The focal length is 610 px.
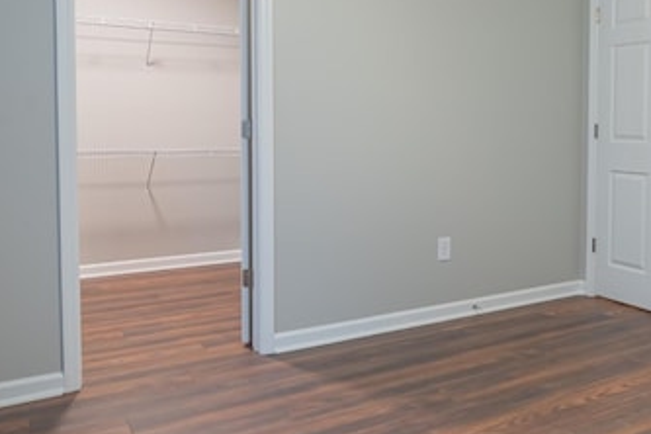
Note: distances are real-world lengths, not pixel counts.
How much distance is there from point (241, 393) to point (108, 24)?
310cm

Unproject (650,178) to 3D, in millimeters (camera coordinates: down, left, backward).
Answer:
(-210, -1861, -3236)

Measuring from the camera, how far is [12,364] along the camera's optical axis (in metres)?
2.66

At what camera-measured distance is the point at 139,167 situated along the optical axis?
4855 millimetres

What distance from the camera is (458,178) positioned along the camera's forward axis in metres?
3.37

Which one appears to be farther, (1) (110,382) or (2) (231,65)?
(2) (231,65)

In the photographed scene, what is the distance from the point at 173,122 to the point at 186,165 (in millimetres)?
348

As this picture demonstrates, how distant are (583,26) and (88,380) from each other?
3.26 metres

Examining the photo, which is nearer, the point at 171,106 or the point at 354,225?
the point at 354,225

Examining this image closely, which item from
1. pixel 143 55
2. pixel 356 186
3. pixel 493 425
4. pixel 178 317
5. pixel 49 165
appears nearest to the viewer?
pixel 493 425

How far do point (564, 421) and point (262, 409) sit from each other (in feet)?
3.69

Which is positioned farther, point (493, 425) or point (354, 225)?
point (354, 225)

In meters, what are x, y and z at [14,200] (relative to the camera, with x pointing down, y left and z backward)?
(-0.08, 1.15, -2.59)

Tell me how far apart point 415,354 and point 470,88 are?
1477 millimetres

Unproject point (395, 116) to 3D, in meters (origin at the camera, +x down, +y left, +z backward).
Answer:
(-0.53, -0.38, -3.16)

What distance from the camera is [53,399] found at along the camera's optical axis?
2.70 meters

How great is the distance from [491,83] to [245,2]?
4.69 ft

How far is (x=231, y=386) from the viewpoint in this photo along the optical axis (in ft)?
8.91

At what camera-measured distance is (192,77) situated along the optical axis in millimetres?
4920

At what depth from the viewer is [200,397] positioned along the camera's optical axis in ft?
8.59

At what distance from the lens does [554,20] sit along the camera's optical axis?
3477 mm

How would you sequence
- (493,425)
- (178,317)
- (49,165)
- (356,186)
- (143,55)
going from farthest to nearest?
1. (143,55)
2. (178,317)
3. (356,186)
4. (49,165)
5. (493,425)

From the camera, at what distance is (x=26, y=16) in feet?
8.21
